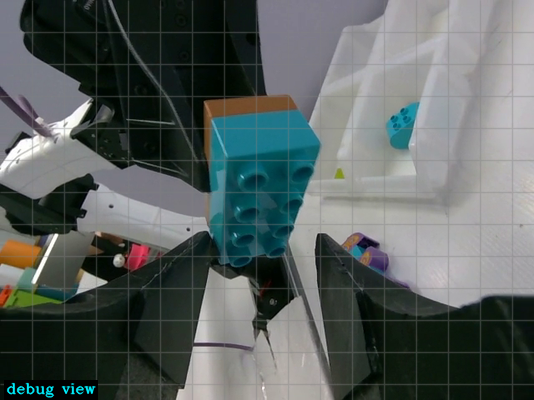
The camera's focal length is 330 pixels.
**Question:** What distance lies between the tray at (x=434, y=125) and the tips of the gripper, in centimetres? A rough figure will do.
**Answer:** The gap is 31cm.

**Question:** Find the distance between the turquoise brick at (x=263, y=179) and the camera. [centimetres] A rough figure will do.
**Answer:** 10cm or so.

